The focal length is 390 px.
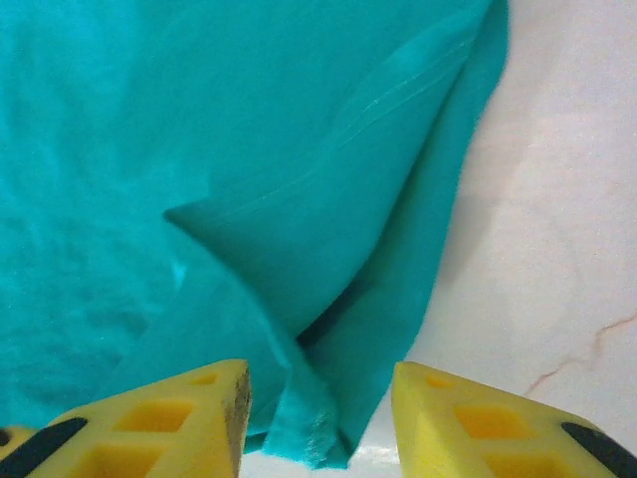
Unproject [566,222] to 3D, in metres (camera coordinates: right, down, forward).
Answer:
(0.088, -0.006, 0.137)

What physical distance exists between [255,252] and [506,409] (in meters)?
0.12

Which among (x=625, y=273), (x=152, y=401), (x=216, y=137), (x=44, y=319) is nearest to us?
(x=152, y=401)

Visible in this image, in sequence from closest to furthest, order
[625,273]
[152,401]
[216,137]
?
[152,401] → [625,273] → [216,137]

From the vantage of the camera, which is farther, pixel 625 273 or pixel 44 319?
pixel 44 319

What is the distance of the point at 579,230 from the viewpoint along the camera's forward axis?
136 millimetres

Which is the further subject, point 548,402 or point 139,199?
point 139,199

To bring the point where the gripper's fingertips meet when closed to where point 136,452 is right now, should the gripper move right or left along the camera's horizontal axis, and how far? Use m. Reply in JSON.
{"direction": "left", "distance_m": 0.029}

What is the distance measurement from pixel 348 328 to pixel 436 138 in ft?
0.26

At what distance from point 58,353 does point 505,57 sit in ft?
0.84

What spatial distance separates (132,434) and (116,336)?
6.19 inches

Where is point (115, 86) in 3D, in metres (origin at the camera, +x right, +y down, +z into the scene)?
(-0.101, -0.077, 0.195)

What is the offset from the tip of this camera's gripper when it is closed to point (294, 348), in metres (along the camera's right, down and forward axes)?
(-0.010, 0.007, 0.052)

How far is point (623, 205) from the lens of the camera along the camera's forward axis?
0.13 m

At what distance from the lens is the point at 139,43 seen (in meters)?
0.19

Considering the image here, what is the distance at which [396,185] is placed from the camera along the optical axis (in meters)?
0.14

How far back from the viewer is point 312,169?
0.518 feet

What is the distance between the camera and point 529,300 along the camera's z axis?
141 millimetres

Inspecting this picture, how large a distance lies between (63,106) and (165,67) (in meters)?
0.07

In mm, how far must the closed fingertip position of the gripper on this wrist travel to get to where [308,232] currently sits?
72

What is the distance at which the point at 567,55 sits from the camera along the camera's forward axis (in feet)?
0.44

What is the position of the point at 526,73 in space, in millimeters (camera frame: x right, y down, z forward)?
(75, -60, 139)

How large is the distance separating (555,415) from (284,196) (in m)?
0.12

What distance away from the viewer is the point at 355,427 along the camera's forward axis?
141 millimetres

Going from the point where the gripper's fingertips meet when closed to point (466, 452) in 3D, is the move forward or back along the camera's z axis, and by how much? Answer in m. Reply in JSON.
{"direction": "back", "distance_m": 0.037}

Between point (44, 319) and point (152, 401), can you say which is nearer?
point (152, 401)

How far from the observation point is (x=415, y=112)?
142mm
